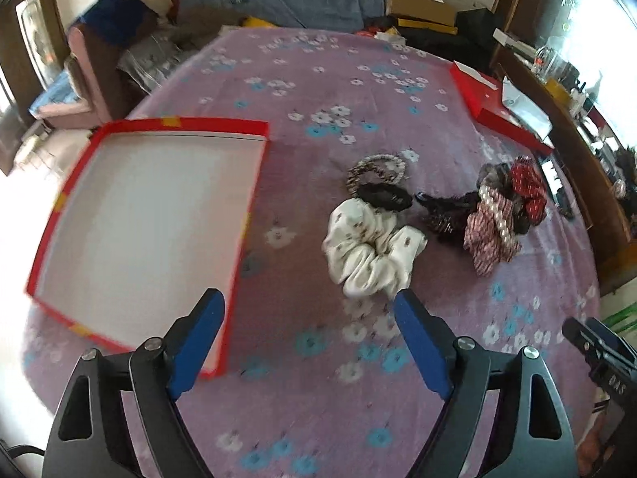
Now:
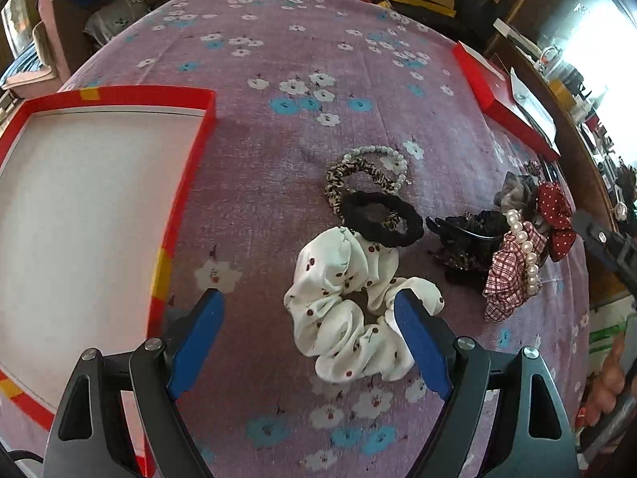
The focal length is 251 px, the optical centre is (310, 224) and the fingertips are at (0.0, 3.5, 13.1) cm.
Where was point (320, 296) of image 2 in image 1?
[345, 239]
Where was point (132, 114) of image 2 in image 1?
[206, 138]
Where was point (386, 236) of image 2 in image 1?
[386, 204]
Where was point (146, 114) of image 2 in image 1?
[217, 138]
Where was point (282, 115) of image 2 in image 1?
[315, 138]
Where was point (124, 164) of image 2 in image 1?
[208, 171]
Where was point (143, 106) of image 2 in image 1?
[215, 132]
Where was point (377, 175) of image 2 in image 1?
[381, 172]
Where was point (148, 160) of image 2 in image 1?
[226, 169]
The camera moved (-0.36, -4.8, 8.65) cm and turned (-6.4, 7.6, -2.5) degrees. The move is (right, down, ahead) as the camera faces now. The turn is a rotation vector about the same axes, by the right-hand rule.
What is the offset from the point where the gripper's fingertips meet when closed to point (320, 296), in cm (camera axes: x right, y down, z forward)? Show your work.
Match in image 1: (345, 239)
Lens distortion: small
Without the rotation = (345, 239) rotated by (6.4, -7.6, 2.5) degrees = (311, 212)
Parallax in y = 212 - 296 = -84 px
Pixels from centre = 212 - 224 = -12 px
Depth = (focal length · move down - pixels from centre · move ahead) / parallax = (251 · (-4.8) - (-12) · 8.65) / (-84) = (-1204.8 - (-103.8)) / (-84) = -1101 / (-84) = 13.1 cm
Right of the camera = (x - centre x) · depth / focal length = (320 - 310) · 13.1 / 251 = 0.5 cm
Down from the camera = (y - centre y) · depth / focal length = (296 - 224) · 13.1 / 251 = 3.8 cm
Offset = (right, down, depth) - fingertips = (0.5, 3.8, 13.1) - (0.0, 3.5, 13.1) = (0.5, 0.3, 0.0) cm
If I closed now, would that point be between the fingertips? yes
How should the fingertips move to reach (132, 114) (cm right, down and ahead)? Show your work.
Match in image 1: (206, 138)
Lens distortion: too large to triangulate
Estimated depth ≈ 16.2 cm
Right of the camera ≈ -15.5 cm
Down from the camera ≈ -9.5 cm
Offset = (right, down, depth) - fingertips = (-15.5, -9.5, 16.2) - (0.0, 3.5, 13.1) = (-15.5, -13.0, 3.1) cm
If I closed now, would that point be between the fingertips? no
